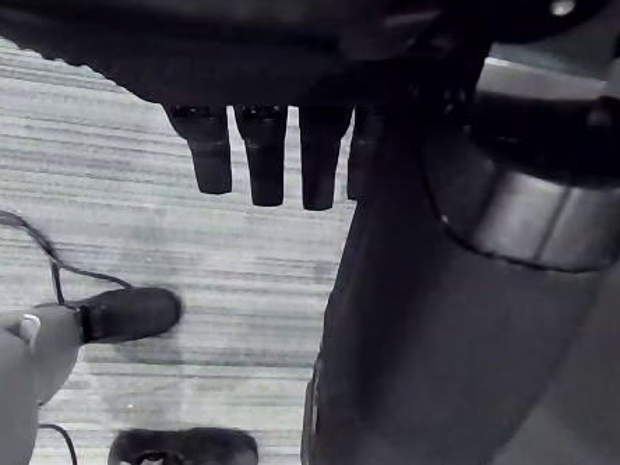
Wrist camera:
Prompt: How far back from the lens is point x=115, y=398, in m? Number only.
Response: 0.592

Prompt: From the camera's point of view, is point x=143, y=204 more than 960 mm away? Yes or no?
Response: No

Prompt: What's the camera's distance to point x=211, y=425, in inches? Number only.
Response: 24.0

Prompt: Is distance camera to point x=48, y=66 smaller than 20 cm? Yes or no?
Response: No

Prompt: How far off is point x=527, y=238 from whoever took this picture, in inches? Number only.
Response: 1.9

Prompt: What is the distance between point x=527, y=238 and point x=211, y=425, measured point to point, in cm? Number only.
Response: 64.6

